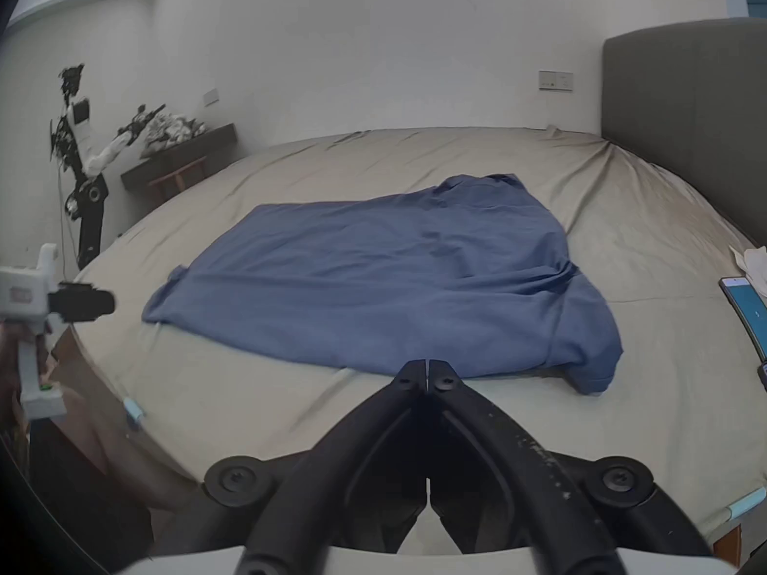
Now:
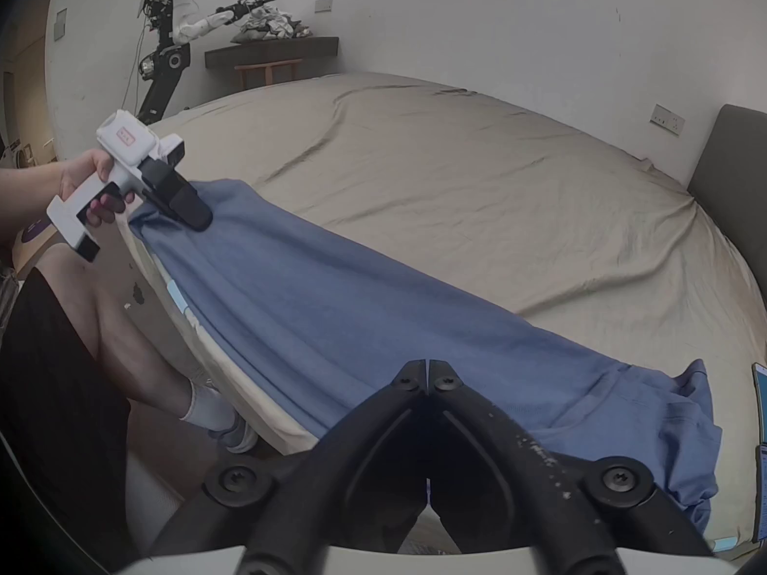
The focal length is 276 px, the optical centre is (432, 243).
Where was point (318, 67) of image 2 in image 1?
[223, 158]
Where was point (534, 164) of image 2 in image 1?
[421, 182]
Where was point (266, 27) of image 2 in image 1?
[165, 136]
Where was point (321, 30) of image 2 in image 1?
[216, 121]
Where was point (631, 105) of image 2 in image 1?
[517, 82]
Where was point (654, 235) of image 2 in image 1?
[561, 198]
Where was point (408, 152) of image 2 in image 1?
[297, 221]
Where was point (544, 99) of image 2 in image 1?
[434, 111]
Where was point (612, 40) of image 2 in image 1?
[476, 29]
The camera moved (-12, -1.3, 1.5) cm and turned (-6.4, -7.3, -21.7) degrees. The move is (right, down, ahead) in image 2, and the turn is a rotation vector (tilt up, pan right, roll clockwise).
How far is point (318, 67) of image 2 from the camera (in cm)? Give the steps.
In image 1: (223, 158)
Lens distortion: too large to triangulate
Depth ≈ 164.8 cm
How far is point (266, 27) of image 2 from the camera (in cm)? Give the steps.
In image 1: (165, 136)
Lens distortion: too large to triangulate
Depth ≈ 117.3 cm
